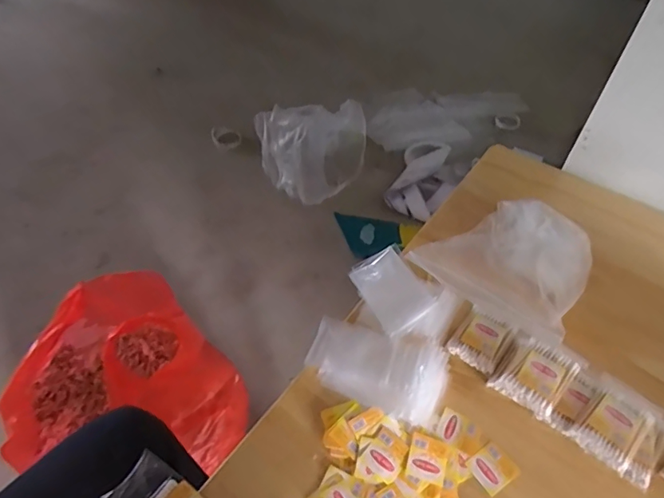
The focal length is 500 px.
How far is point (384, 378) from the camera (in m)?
0.543
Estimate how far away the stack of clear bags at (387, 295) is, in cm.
60.8
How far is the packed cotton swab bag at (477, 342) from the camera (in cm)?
58.3
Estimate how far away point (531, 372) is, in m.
0.530
